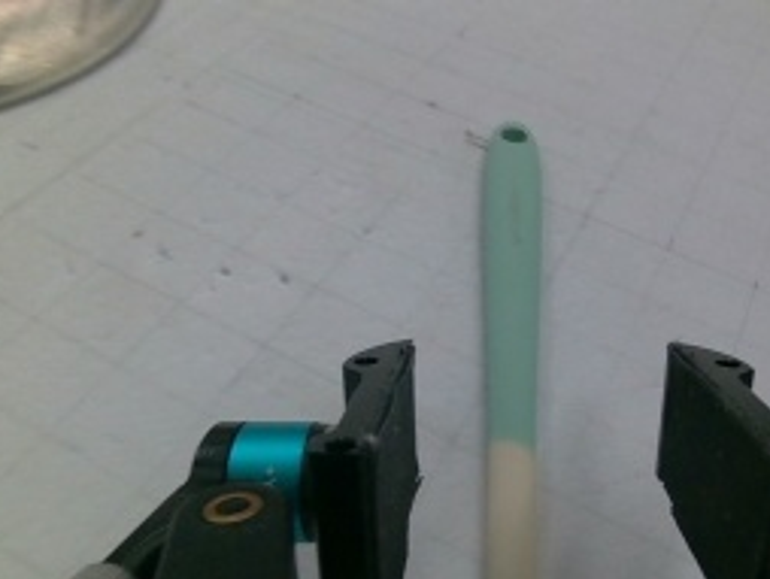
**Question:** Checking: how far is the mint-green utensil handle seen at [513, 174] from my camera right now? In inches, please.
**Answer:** 7.2 in, roughly.

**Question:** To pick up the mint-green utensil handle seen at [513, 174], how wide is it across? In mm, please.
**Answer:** Somewhere near 13 mm.

